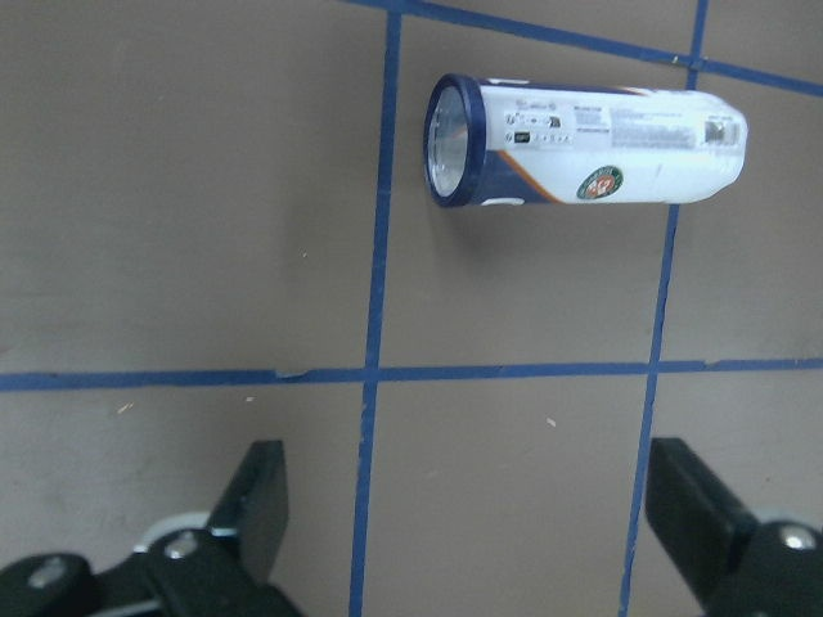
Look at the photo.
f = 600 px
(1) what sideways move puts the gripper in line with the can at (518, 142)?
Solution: Right 3.9 cm
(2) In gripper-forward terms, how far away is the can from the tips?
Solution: 20.6 cm
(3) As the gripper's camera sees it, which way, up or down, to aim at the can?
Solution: Up
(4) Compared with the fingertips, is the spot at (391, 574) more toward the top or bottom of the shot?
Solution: Bottom
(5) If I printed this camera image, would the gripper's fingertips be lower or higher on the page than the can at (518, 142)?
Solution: Lower
